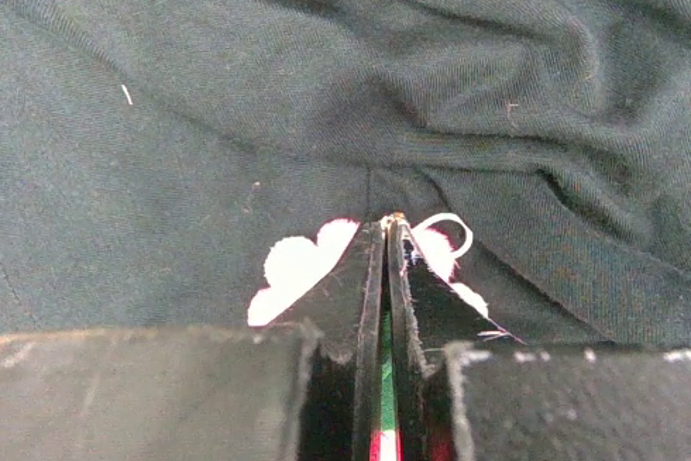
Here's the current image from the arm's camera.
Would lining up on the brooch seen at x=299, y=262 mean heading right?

no

